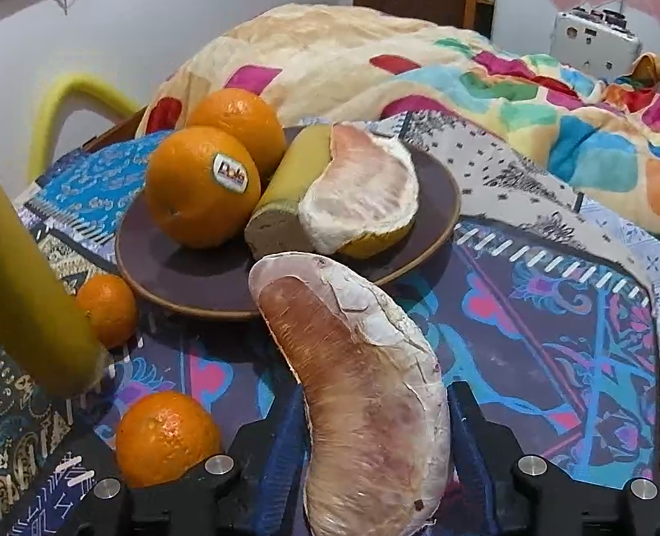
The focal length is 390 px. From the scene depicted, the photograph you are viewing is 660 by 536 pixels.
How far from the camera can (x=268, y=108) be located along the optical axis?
219 mm

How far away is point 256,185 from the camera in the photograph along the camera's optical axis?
0.181m

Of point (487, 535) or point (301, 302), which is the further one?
point (301, 302)

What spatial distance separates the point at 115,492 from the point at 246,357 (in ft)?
0.299

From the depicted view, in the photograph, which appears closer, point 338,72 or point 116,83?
point 338,72

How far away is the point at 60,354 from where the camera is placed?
111mm

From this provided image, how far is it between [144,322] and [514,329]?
172mm

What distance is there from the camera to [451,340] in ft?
0.501

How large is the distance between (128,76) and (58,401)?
1446 mm

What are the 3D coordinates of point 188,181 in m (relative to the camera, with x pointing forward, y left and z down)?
(0.162, 0.064, -0.039)

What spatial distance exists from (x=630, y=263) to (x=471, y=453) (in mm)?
186

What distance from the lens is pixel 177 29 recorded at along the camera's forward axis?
4.209 ft

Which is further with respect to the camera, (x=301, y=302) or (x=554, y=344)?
(x=554, y=344)

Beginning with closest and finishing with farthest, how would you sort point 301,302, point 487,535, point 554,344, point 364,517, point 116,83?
point 487,535 → point 364,517 → point 301,302 → point 554,344 → point 116,83

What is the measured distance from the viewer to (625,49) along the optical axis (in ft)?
3.157

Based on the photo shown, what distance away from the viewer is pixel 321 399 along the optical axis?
11.0 cm

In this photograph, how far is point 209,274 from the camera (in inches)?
7.18

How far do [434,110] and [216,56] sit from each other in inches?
19.08

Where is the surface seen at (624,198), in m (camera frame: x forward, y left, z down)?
(0.330, -0.320, -0.085)

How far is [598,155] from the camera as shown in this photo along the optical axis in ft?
1.213

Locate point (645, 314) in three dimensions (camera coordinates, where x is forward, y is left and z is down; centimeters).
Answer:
(15.0, -16.2, 2.1)

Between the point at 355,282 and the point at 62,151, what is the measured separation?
1380 mm

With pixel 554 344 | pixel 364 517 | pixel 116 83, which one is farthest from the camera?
pixel 116 83
